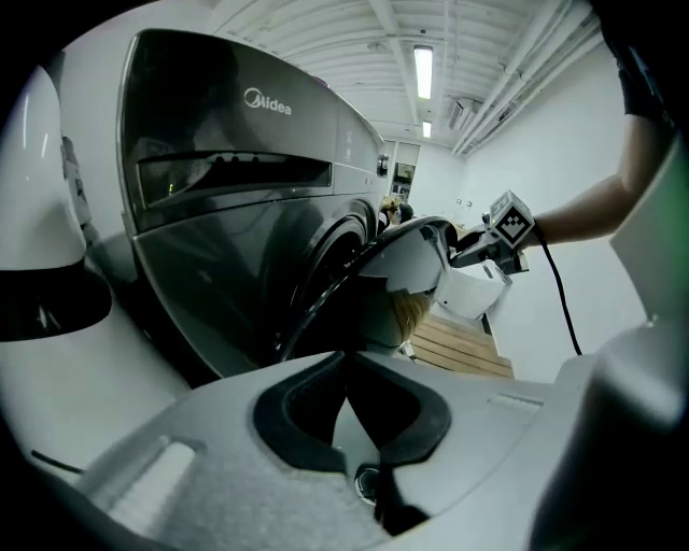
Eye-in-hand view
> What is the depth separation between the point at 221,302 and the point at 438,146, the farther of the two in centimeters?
330.1 centimeters
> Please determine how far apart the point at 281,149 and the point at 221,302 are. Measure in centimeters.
14.5 centimeters
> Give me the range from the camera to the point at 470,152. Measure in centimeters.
287.0 centimeters
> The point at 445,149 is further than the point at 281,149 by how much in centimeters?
324.2 centimeters
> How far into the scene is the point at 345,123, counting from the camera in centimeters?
16.9 centimeters
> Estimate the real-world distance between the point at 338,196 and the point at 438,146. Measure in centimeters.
537.1 centimeters
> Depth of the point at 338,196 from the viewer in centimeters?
22.2 centimeters
